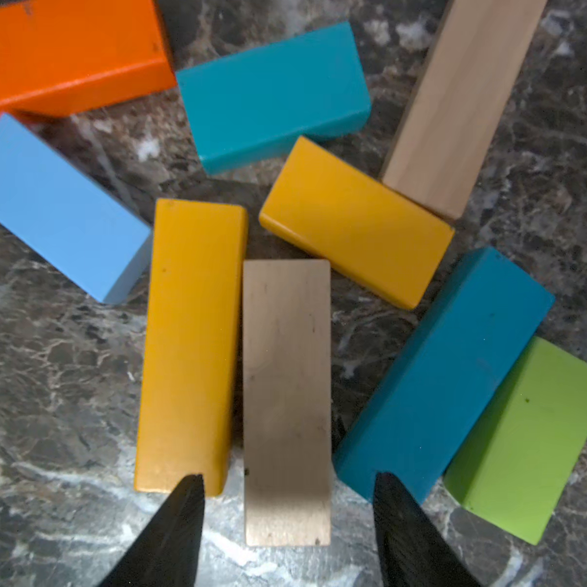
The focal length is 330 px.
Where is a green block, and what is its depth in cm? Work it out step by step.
Pixel: (511, 465)
Opposite edges: (485, 519), (573, 356)
Size in the image = √((573 − 485)² + (519 − 356)²) = 185 px
True size ≈ 6.0 cm
Depth = focal length × true size ÷ size in the image = 330 × 6.0 ÷ 185 = 10.7 cm
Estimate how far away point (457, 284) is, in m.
0.11
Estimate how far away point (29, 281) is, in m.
0.12
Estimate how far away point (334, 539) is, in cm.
12.5
